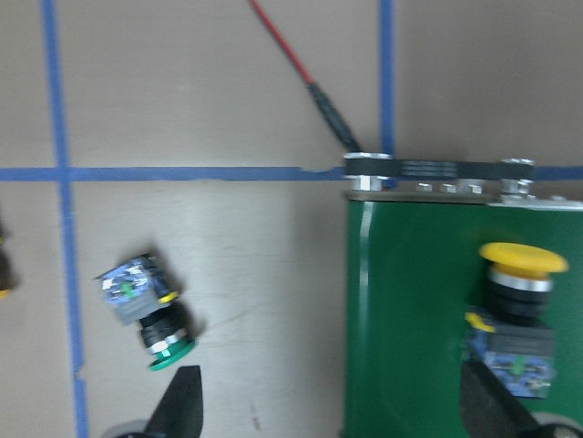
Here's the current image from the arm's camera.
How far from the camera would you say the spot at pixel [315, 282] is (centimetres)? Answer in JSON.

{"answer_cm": 31.4}

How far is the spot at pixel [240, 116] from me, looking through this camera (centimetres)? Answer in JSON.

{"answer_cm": 30.3}

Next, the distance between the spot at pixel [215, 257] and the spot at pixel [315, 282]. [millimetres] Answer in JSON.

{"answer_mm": 76}

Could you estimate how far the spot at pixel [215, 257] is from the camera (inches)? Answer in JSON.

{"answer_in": 12.4}

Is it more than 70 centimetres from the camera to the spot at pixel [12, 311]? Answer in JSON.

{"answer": false}

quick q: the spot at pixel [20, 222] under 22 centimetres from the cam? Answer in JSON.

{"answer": false}

